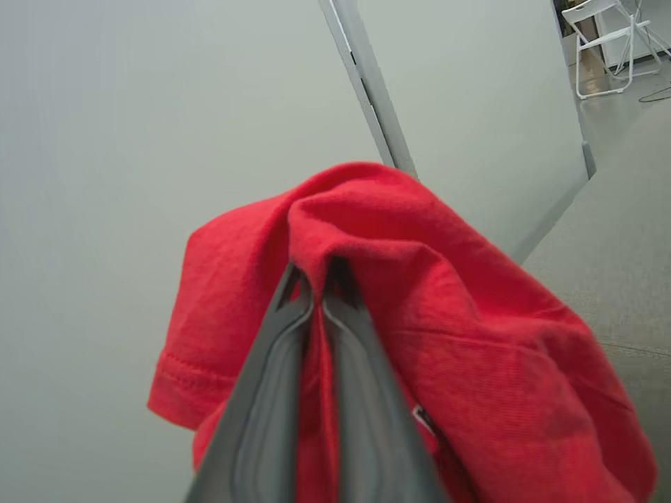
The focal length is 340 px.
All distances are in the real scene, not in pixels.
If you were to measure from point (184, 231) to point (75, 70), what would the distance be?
224 millimetres

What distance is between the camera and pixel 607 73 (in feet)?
11.754

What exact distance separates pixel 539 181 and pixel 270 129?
0.881 meters

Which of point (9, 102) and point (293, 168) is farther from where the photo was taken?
point (293, 168)

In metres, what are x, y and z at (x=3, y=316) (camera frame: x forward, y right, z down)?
(0.332, -0.361, 0.072)

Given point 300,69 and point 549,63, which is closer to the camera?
point 300,69

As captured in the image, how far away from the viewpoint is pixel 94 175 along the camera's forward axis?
373 millimetres

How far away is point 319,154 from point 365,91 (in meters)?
0.189

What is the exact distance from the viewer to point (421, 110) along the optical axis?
2.422 feet

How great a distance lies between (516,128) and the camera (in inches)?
38.14

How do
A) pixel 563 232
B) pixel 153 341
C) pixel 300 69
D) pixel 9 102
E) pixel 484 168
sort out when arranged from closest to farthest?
1. pixel 9 102
2. pixel 153 341
3. pixel 300 69
4. pixel 563 232
5. pixel 484 168

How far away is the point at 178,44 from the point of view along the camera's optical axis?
1.365 ft

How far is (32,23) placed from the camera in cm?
31.8

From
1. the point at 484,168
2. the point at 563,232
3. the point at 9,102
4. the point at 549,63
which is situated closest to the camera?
the point at 9,102

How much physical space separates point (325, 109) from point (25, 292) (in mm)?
501

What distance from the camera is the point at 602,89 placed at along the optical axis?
3.354 metres

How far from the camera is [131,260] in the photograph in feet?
1.344

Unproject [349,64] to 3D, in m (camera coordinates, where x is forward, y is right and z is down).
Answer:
(0.605, 0.027, -0.341)

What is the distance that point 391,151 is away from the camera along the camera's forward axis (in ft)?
2.296

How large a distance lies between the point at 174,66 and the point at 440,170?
0.578m

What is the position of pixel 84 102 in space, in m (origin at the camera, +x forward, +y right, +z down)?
(0.358, -0.289, -0.173)

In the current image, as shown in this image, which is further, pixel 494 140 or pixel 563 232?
pixel 494 140

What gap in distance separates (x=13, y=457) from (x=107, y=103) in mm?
428
